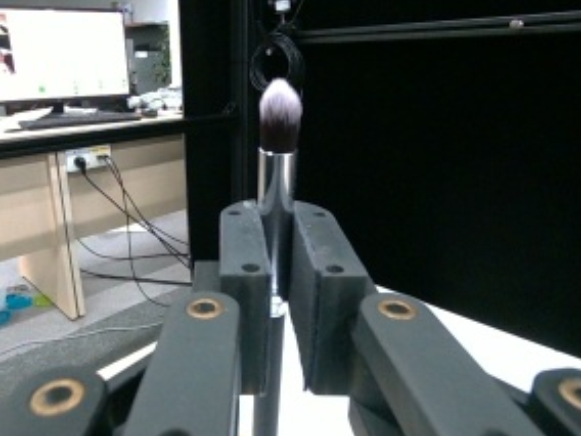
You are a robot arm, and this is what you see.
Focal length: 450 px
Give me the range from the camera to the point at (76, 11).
160 centimeters
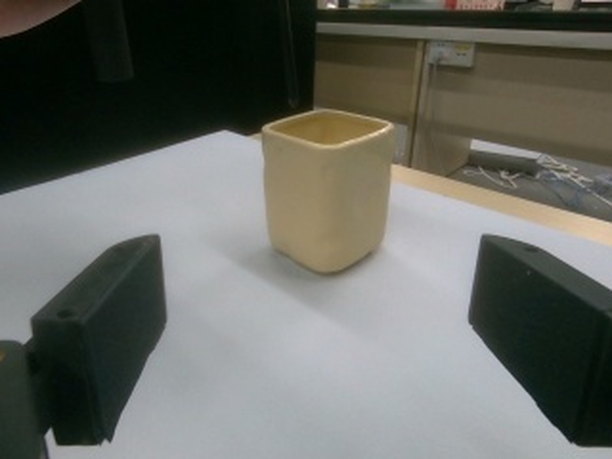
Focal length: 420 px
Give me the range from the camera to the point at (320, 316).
30 centimeters
